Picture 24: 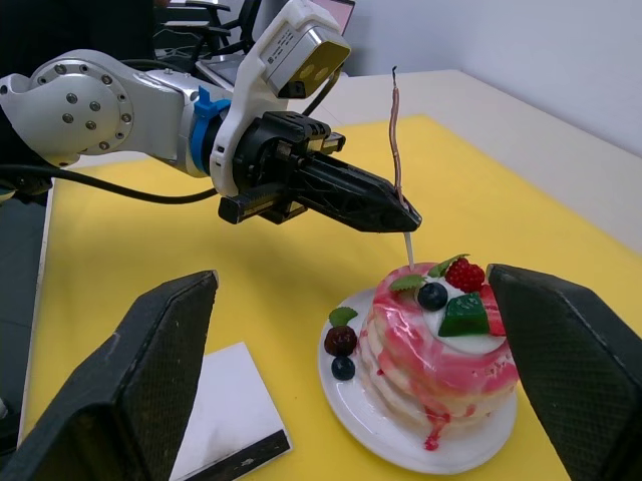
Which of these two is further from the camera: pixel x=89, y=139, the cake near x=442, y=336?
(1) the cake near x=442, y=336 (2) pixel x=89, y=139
(2)
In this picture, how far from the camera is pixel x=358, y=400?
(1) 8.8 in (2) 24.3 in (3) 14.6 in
(1)
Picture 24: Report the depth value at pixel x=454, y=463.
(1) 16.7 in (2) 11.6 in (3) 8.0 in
(3)
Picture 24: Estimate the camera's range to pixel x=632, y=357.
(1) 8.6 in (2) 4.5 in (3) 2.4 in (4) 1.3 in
(3)
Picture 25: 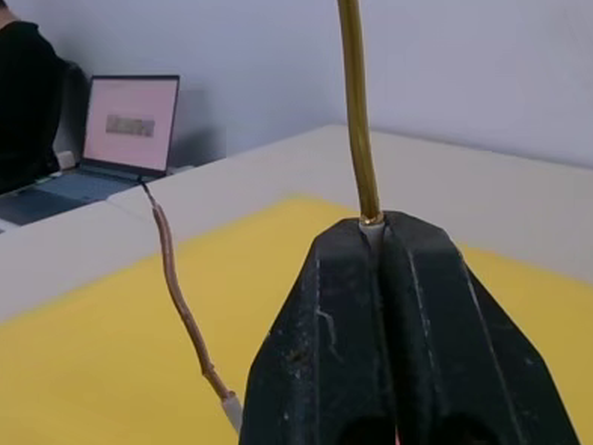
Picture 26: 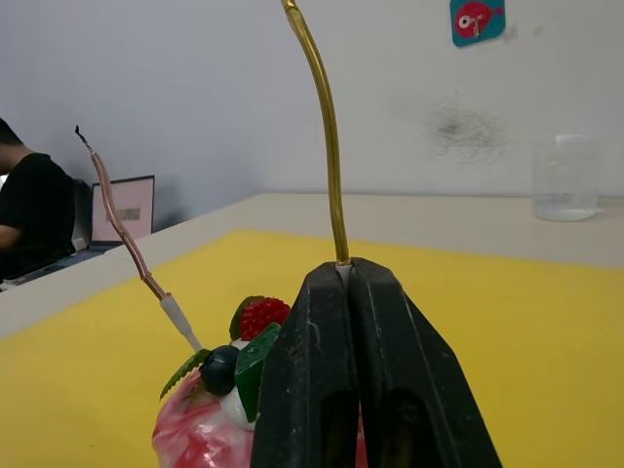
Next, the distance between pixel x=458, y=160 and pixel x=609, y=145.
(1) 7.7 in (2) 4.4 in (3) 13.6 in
(1)
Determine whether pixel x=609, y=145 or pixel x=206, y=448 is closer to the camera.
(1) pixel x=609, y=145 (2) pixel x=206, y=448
(2)
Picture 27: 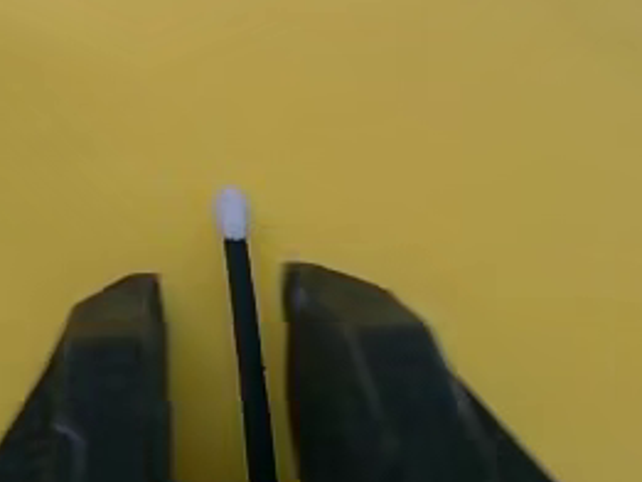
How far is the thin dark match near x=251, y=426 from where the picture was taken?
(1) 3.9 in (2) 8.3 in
(1)
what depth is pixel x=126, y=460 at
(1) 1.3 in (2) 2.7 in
(2)
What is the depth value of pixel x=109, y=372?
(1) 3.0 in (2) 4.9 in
(1)
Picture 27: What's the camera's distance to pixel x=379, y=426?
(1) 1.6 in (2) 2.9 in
(2)
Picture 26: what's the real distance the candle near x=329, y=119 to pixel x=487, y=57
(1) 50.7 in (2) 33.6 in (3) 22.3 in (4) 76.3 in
(3)
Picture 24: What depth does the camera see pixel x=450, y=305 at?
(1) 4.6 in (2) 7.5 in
(2)
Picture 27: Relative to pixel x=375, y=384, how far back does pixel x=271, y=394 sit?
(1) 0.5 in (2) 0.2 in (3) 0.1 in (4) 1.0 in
(4)
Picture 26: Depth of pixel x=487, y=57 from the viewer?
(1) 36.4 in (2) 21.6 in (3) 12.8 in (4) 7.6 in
(2)
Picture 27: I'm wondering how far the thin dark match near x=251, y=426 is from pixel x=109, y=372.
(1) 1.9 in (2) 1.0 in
(2)
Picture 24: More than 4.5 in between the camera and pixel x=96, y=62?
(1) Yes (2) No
(1)
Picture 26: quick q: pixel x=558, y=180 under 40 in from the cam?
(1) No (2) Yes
(2)
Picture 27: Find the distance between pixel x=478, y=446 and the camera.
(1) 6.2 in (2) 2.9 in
(2)
